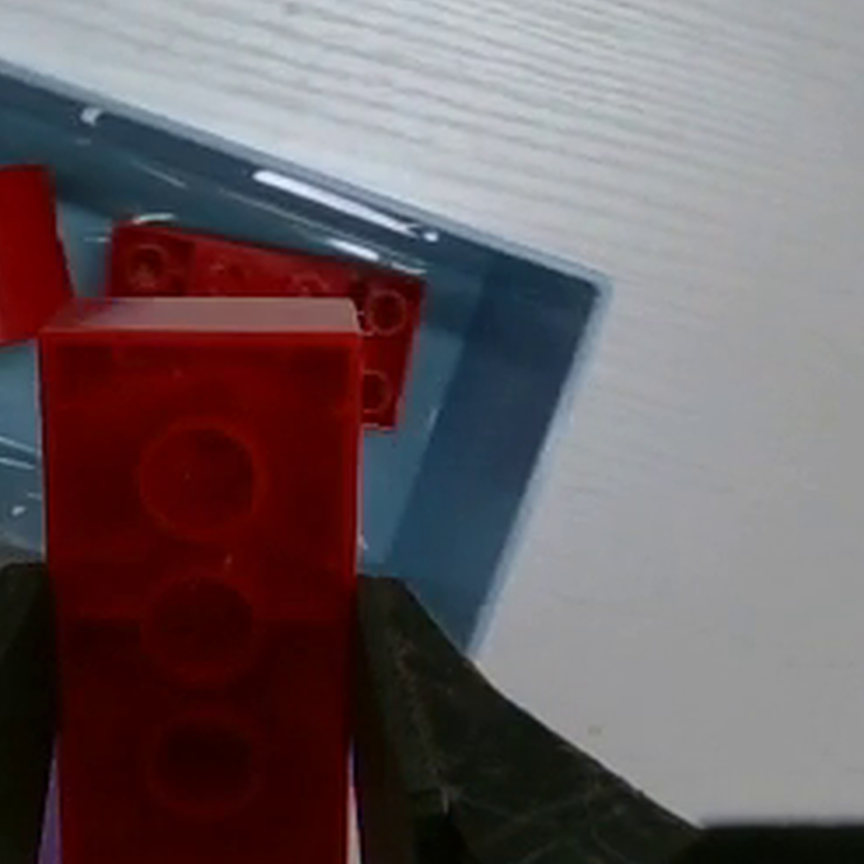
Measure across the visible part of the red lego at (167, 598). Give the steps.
Actual size ≈ 3.0 cm
Endpoints: (57, 598), (351, 598)
Size in pixels = 351 - 57 = 294 px
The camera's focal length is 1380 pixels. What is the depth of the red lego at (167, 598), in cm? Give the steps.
Depth = focal length * actual size / size in pixels = 1380 * 3.0 / 294 = 14.1 cm
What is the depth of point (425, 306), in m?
0.295
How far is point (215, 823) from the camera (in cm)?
15.1
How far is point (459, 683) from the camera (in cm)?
10.8
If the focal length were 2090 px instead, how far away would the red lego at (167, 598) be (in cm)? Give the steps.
Depth = focal length * actual size / size in pixels = 2090 * 3.0 / 294 = 21.3 cm
